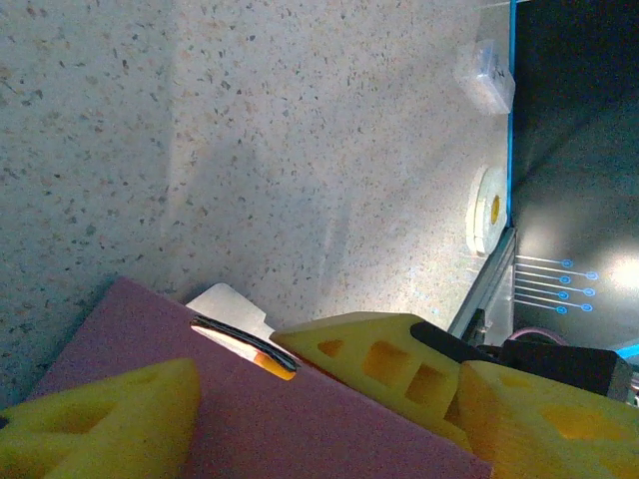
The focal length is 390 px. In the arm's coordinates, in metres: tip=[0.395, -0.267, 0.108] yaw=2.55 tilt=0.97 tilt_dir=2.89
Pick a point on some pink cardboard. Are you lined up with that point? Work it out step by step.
Pink cardboard: at (265, 426)
Going straight down, the gripper lands at: (324, 381)
Error right in the image ~ -0.014 m
Error up in the image ~ -0.008 m
Image right, in the arm's axes = (cos(yaw), sin(yaw)) = (cos(2.55), sin(2.55)) = (-0.830, 0.558)
Image up, in the arm's axes = (-sin(yaw), cos(yaw)) = (-0.558, -0.830)
Move = error right * image right + error up * image up = -0.014 * (-0.830, 0.558) + (-0.008) * (-0.558, -0.830) = (0.016, -0.001) m
Target = tip + move = (0.395, -0.267) + (0.016, -0.001) = (0.411, -0.268) m
Length of the move = sqrt(0.016**2 + (-0.001)**2) = 0.016 m
Lined up (within 0.02 m)? 0.016 < 0.02, so yes
